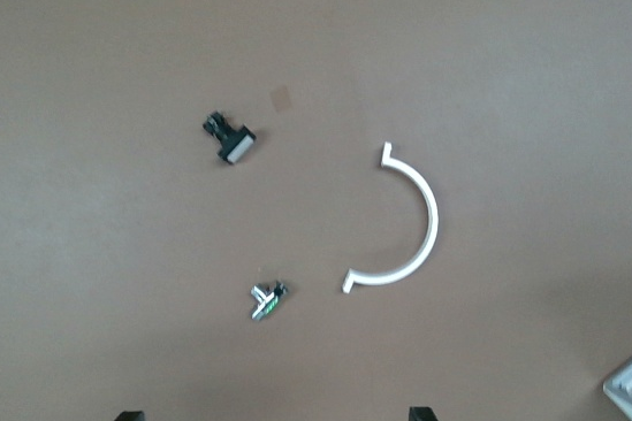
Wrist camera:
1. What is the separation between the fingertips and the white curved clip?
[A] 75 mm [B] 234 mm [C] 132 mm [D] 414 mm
[D]
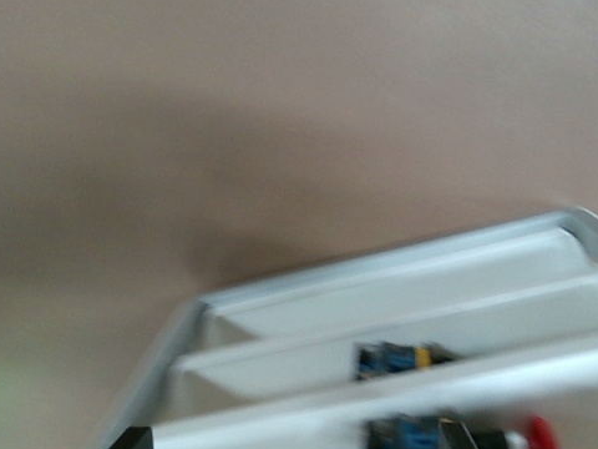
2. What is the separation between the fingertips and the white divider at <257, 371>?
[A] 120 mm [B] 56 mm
[A]
